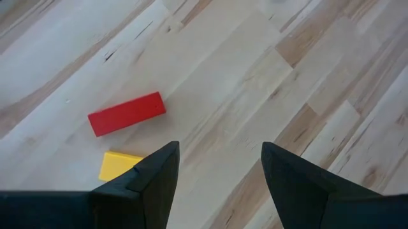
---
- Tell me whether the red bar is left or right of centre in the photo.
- left
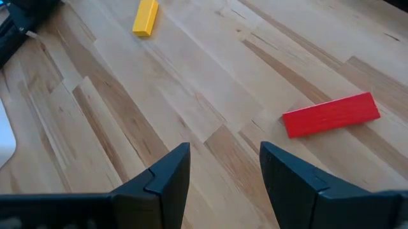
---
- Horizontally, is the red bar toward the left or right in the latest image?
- right
